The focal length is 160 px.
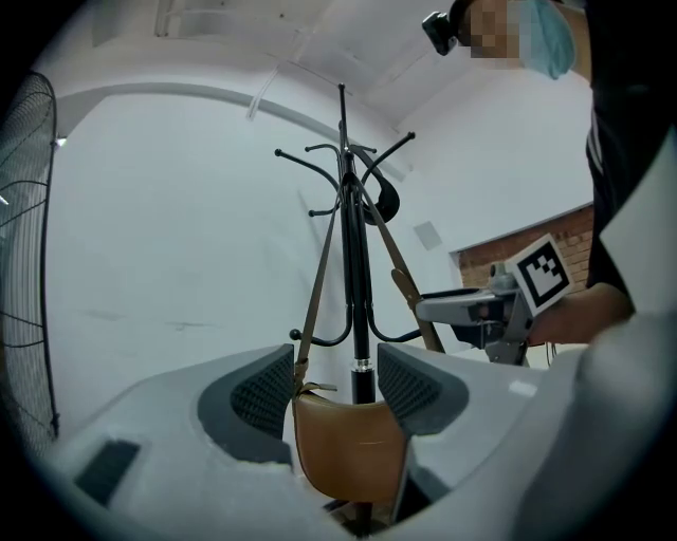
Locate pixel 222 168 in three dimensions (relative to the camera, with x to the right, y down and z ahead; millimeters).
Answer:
(-446, -387, 473)

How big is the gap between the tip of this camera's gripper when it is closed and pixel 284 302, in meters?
0.442

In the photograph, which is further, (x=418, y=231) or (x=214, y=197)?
(x=418, y=231)

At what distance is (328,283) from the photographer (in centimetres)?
62.1

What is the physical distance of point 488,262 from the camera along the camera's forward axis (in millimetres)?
975

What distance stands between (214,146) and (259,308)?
685mm

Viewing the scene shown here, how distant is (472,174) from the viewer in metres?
0.984

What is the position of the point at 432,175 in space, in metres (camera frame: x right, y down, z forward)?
(0.879, -0.882, 1.261)

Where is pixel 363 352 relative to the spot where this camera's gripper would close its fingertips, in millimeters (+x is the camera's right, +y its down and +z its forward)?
(41, 115, 188)

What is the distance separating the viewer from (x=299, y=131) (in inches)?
29.54

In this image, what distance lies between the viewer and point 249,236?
490mm

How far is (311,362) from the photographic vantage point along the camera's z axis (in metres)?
0.496

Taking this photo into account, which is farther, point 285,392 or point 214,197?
point 214,197

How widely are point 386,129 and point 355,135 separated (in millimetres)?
848

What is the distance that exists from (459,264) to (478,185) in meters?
0.678

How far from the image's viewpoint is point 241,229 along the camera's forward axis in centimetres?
47.9

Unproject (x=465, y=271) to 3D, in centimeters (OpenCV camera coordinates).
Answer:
(103.5, 1.7, 110.5)

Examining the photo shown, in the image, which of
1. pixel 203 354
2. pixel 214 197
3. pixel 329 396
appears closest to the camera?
pixel 203 354

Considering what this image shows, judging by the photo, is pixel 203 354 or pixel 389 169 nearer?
pixel 203 354

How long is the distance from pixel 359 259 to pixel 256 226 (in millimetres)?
393

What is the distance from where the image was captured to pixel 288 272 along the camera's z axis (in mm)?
540

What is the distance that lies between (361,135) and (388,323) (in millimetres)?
1368

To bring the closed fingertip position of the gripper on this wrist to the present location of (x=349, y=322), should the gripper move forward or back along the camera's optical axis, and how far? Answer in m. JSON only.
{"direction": "forward", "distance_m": 0.201}

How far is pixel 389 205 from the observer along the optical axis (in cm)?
45.0

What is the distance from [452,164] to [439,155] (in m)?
0.177

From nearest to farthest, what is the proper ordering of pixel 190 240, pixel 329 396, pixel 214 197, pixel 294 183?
pixel 190 240, pixel 214 197, pixel 329 396, pixel 294 183

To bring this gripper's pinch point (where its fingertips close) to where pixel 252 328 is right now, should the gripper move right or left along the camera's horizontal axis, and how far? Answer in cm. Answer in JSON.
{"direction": "left", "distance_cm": 26.8}
